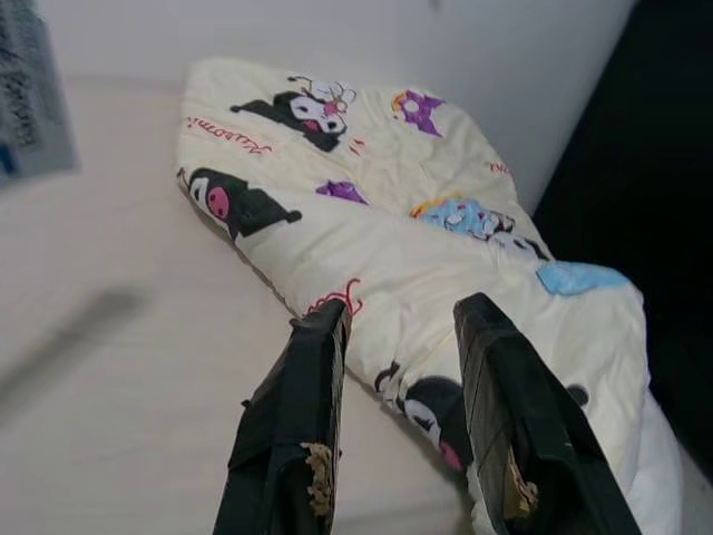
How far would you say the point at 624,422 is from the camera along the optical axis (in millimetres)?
345

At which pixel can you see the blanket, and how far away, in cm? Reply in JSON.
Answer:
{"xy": [446, 255], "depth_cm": 50.8}

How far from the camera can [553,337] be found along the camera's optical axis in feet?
1.355

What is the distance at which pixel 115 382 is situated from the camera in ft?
1.438

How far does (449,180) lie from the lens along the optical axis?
80.7cm

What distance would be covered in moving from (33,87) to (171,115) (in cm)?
62.0

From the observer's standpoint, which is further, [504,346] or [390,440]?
[390,440]

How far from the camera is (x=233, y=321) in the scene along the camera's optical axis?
0.520m

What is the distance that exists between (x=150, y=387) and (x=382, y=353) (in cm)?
22.8

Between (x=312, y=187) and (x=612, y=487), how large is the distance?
64.8 cm

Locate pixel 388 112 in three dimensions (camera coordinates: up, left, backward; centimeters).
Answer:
(30.1, -6.6, -90.5)

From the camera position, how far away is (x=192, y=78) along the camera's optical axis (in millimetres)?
887

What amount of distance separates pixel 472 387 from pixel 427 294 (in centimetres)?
38.3

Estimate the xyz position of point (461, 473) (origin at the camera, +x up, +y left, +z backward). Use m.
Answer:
(-0.199, -0.102, -0.431)

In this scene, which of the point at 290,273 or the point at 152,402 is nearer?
the point at 152,402

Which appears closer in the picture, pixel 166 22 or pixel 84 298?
pixel 84 298

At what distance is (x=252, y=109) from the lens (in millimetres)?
831

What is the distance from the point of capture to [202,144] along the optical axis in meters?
0.728
